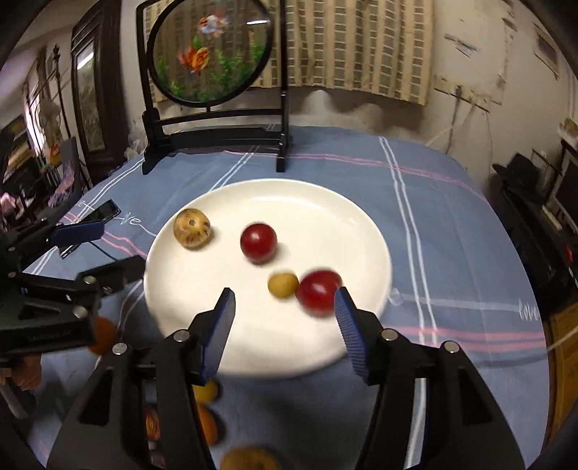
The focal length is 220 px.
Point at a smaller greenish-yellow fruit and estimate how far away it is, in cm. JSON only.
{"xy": [281, 284], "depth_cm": 19.2}
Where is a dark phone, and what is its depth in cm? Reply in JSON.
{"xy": [109, 209], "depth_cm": 33.0}
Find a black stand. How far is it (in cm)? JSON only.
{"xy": [163, 144], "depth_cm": 47.4}
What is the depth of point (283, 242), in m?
0.258
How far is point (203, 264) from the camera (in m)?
0.237
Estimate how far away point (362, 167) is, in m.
0.382
